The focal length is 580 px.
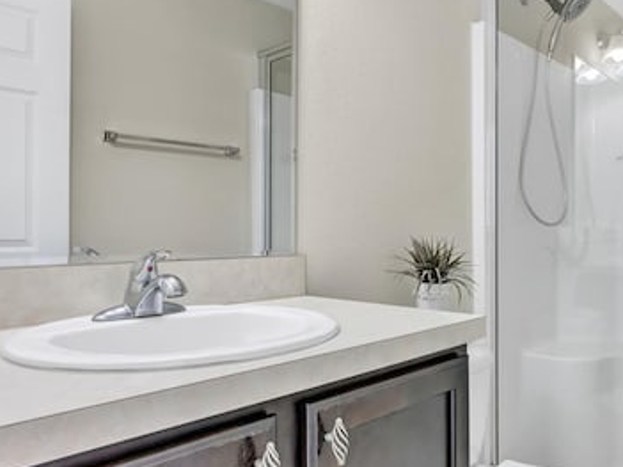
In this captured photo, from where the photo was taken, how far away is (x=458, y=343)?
995mm

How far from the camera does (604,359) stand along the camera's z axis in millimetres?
1919

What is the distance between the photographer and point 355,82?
5.40 ft

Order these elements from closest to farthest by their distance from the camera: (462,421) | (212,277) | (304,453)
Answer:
(304,453) < (462,421) < (212,277)

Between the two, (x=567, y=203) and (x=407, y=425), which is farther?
(x=567, y=203)

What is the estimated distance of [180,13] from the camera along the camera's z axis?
1306mm

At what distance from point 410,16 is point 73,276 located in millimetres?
1301

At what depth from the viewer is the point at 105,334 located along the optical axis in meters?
1.02

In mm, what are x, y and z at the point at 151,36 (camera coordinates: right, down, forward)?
(-320, -408, 1261)

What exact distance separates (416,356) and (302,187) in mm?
694

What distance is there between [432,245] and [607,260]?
25.3 inches

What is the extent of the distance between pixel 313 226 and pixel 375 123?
0.40 meters

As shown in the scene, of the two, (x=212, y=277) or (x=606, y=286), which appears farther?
(x=606, y=286)

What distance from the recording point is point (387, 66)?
175cm

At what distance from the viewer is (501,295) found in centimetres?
209

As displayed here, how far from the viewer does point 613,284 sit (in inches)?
74.7

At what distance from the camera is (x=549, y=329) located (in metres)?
2.06

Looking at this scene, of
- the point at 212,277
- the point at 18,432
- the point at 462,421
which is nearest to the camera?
the point at 18,432

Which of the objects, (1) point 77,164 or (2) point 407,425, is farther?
(1) point 77,164

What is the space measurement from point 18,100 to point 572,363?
1849 mm

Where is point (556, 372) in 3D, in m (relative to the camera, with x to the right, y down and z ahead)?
(0.91, 0.51, 2.03)

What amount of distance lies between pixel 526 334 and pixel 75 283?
158cm

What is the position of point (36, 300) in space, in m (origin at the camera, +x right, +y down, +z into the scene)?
(-0.46, 0.12, 1.09)
